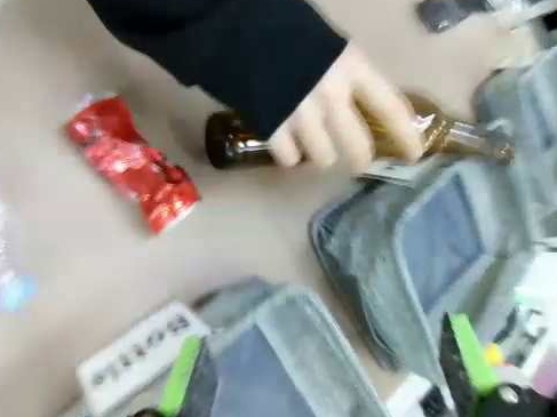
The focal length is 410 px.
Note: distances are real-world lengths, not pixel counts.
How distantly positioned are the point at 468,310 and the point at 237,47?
0.441 metres

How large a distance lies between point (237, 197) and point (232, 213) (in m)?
0.016

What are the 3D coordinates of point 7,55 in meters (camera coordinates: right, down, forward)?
(-0.247, -0.139, 0.301)

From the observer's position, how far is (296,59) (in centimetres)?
25.0

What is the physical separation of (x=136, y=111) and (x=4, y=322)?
0.719 ft

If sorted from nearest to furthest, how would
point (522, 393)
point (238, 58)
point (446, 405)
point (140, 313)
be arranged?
point (522, 393) < point (238, 58) < point (140, 313) < point (446, 405)

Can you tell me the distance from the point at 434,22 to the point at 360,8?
123 mm

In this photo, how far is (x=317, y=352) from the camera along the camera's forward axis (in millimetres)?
396

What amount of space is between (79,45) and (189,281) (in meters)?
0.243

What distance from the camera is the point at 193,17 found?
0.743ft

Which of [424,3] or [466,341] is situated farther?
[424,3]

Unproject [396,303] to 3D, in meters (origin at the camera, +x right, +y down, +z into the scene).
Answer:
(0.108, 0.087, 0.364)

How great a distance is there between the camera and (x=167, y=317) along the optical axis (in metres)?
0.332

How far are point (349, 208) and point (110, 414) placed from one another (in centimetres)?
30.4

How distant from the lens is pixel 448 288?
0.517 m

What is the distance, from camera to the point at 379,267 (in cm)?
35.8

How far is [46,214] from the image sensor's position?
31.3 centimetres

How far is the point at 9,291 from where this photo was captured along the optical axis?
0.261 metres

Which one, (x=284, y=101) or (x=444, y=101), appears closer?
(x=284, y=101)

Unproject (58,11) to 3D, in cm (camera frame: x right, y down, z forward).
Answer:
(-21.1, -18.6, 32.5)

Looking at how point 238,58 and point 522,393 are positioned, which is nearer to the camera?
point 522,393

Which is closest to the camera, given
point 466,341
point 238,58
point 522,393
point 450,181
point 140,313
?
point 522,393

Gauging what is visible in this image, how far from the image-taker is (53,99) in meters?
0.321
